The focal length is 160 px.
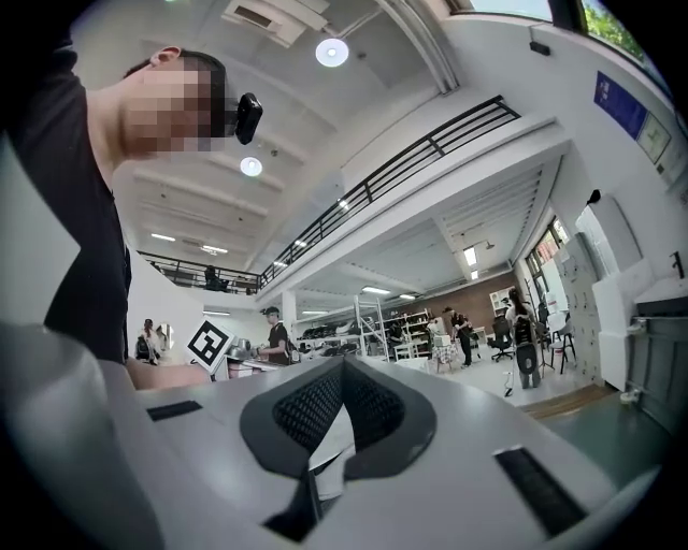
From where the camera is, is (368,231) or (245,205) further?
(245,205)

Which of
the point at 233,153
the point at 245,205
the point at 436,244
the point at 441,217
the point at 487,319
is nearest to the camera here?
the point at 441,217

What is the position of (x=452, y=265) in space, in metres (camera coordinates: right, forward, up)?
(3.054, 4.165, 0.309)

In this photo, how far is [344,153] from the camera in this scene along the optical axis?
3276 mm

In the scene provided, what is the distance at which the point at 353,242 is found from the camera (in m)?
2.37

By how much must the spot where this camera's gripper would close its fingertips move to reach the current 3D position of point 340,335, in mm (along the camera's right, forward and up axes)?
(-79, 2401, -896)

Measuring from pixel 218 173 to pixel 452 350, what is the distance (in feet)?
27.58

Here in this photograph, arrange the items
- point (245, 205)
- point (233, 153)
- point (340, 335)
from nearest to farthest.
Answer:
point (340, 335)
point (233, 153)
point (245, 205)

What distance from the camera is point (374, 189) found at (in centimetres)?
256.1

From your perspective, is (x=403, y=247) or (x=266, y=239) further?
(x=266, y=239)

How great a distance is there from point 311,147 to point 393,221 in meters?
4.00

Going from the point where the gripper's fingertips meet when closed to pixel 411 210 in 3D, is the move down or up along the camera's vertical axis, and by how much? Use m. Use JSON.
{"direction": "up", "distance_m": 0.848}

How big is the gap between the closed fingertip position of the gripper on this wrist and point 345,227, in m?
2.44

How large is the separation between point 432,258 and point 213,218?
775.7 centimetres

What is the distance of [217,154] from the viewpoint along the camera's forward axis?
3314 mm

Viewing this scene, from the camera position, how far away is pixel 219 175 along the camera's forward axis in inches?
154.59

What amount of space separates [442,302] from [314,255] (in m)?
5.22

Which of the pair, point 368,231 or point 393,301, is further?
point 393,301

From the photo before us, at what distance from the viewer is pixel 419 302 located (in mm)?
6159

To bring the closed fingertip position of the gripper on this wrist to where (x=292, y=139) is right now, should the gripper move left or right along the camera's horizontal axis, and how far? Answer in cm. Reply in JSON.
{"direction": "left", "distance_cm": 145.4}

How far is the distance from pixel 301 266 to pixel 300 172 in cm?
340.1

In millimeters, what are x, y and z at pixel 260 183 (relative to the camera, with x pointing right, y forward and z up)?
(-2845, 4635, 3140)

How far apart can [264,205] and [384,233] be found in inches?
214.61

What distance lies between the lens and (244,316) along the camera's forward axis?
17.749 feet

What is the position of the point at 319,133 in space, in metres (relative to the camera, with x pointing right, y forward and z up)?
(-0.705, 3.561, 3.916)

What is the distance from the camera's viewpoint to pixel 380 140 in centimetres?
270.9

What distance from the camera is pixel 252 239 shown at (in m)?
6.93
